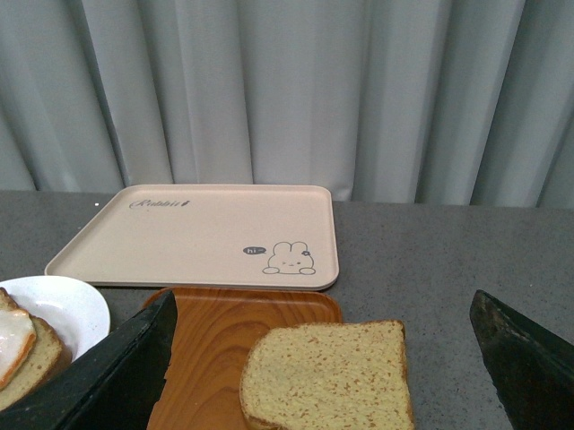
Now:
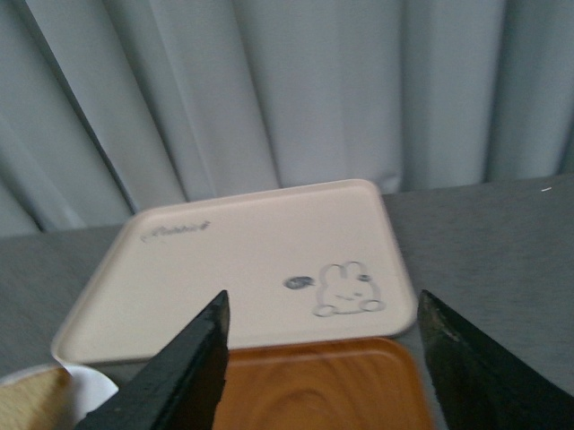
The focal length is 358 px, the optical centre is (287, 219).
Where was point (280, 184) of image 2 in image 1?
[254, 179]
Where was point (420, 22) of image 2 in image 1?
[375, 71]
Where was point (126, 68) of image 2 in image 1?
[146, 64]
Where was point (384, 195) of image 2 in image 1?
[335, 201]
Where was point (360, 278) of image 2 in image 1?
[302, 252]
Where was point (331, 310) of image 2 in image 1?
[275, 270]
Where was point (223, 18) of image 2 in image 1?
[230, 41]
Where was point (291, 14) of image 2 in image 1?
[281, 48]
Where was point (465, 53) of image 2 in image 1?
[405, 99]
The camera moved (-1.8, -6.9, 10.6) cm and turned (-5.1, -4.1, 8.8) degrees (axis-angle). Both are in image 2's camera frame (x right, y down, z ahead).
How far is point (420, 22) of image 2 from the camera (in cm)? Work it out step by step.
In image 1: (375, 71)
Lens distortion: small
Corrected for the turn = (375, 71) rotated by (5.1, 4.1, -8.8) degrees = (379, 14)
Parallax in x = 379 - 420 = -41 px
Pixels from centre = 379 - 287 = 92 px
Depth = (focal length * move right - pixels from centre * move ahead) / parallax = (358 * (-1.8) - 92 * 10.6) / (-41) = (-644.4 - 975.2) / (-41) = -1619.6 / (-41) = 39.5 cm
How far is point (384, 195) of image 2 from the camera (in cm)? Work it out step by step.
In image 1: (335, 201)
Lens distortion: small
Corrected for the turn = (335, 201) rotated by (5.1, 4.1, -8.8) degrees = (356, 159)
Parallax in y = 159 - 195 = -36 px
Pixels from centre = 159 - 219 = -60 px
Depth = (focal length * move down - pixels from centre * move ahead) / parallax = (358 * (-6.9) - (-60) * 10.6) / (-36) = (-2470.2 - (-636)) / (-36) = -1834.2 / (-36) = 51.0 cm
